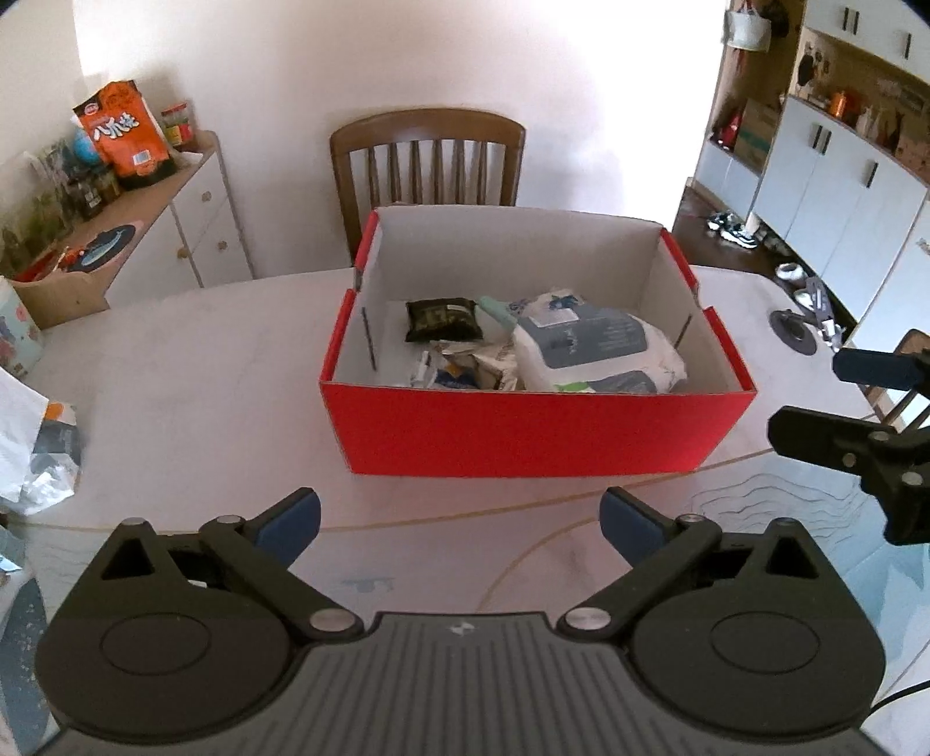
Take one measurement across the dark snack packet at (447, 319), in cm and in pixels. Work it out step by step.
Actual size ≈ 5.9 cm
Opposite edges: (410, 321), (475, 319)
Size in the image = √((475 − 410)² + (321 − 319)²) = 65 px
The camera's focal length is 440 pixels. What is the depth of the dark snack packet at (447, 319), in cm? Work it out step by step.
Distance from the camera = focal length × actual size ÷ size in the image = 440 × 5.9 ÷ 65 = 39.9 cm
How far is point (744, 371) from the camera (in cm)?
24.9
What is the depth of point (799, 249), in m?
1.731
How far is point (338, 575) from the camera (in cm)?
26.7
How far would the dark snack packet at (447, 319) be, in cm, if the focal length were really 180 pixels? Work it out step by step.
Distance from the camera = focal length × actual size ÷ size in the image = 180 × 5.9 ÷ 65 = 16.3 cm
